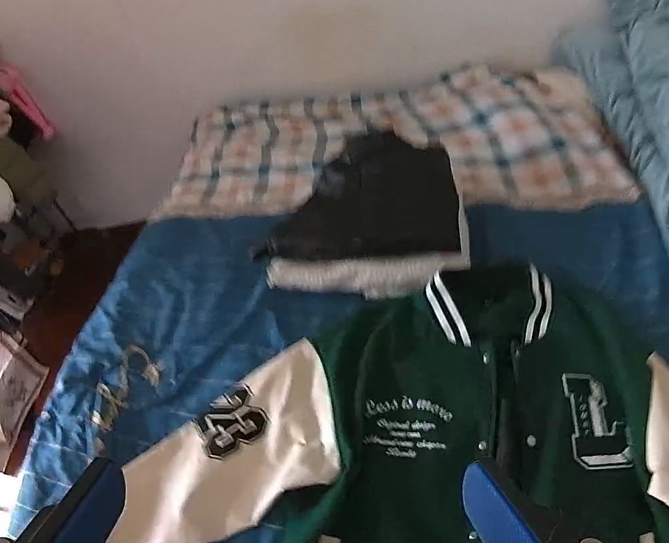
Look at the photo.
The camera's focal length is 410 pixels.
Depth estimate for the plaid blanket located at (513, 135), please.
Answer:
0.781 m
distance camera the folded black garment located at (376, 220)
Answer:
0.598 m
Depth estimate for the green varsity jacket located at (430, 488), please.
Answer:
0.415 m
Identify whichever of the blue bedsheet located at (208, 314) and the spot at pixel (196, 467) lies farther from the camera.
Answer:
the blue bedsheet located at (208, 314)
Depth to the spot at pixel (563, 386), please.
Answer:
0.467 m
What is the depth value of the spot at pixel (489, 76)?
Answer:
0.908 m
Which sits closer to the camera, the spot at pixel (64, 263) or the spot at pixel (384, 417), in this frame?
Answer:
the spot at pixel (384, 417)
